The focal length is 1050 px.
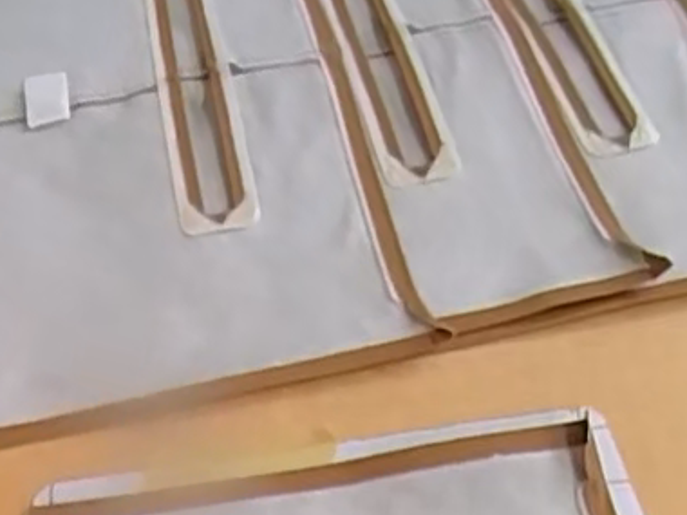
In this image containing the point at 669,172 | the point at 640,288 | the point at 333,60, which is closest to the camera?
the point at 640,288

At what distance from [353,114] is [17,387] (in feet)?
0.599

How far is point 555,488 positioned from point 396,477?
2.00 inches

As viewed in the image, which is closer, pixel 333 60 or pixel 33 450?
pixel 33 450

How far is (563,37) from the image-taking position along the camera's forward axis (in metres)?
0.489

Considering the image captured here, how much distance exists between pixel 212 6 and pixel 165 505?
10.28 inches

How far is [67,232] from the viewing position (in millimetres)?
419

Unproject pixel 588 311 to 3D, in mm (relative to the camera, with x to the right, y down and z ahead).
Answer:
(90, 20, 386)

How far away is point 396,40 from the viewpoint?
19.05 inches

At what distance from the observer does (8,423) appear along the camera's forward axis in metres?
0.360

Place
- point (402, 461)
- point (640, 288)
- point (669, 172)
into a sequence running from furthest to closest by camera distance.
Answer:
point (669, 172) → point (640, 288) → point (402, 461)

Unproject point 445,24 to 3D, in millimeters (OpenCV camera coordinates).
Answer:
(48, -109, 489)

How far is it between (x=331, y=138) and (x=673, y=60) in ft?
0.529

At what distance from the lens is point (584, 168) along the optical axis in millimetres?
431

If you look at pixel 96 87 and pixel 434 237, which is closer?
pixel 434 237

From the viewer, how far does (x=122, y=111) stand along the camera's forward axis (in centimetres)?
46.4

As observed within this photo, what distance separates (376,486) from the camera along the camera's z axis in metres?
0.341

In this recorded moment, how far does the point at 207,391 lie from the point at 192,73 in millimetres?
173

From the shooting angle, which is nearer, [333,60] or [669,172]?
[669,172]

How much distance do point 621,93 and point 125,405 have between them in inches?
9.65

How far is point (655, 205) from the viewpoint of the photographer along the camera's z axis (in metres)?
0.413

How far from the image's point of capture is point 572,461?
1.120ft

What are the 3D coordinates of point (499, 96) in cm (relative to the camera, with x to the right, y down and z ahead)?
(6.8, -7.0, 45.5)
